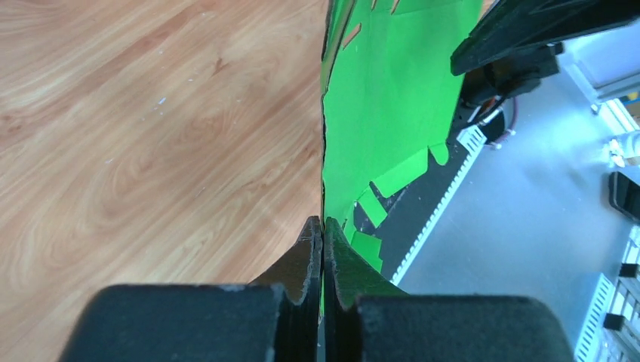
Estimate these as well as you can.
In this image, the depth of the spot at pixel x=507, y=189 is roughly 515 millimeters.
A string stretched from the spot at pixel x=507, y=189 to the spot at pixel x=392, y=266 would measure 251 millimeters.
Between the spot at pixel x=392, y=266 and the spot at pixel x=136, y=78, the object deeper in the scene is the spot at pixel x=392, y=266.
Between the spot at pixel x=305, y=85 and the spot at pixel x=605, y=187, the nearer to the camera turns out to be the spot at pixel x=305, y=85.
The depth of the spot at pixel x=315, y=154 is 397 millimeters.
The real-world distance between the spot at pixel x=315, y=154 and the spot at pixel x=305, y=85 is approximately 87 millimeters.
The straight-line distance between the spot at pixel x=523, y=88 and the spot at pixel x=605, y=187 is 393 millimeters.
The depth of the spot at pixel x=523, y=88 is 402 millimeters.
